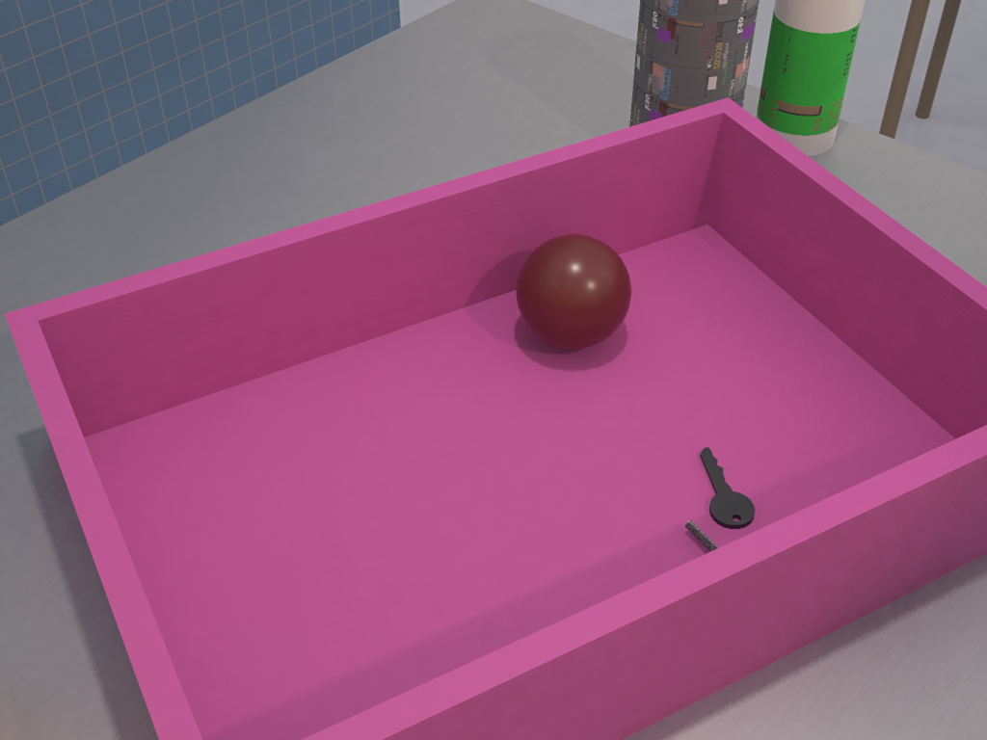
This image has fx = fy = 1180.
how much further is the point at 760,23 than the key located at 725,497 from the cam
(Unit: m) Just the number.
2.164

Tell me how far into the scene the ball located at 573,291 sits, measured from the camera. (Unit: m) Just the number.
0.555

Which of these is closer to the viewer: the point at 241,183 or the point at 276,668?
point at 276,668

